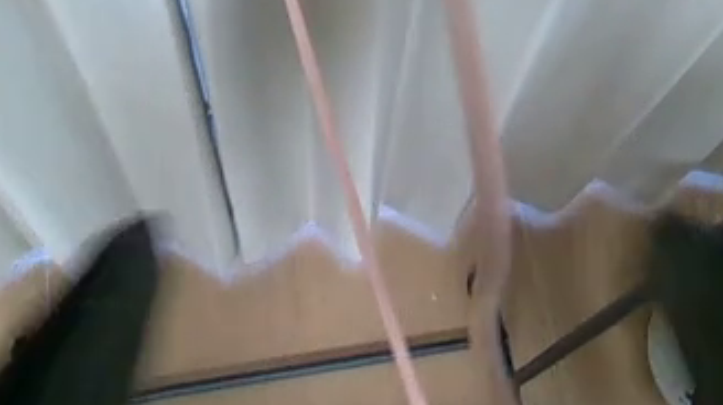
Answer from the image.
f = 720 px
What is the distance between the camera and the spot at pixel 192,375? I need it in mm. Roughly 1142 mm.
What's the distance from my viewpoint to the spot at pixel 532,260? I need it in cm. Estimated at 126.9 cm.
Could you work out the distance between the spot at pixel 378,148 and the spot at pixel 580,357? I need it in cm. Looks like 56.7 cm.
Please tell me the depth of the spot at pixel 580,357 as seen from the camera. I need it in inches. I'd estimate 46.9 in.
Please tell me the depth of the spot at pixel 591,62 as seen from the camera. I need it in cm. I'd estimate 91.6 cm.
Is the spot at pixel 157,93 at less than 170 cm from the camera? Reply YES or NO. YES.
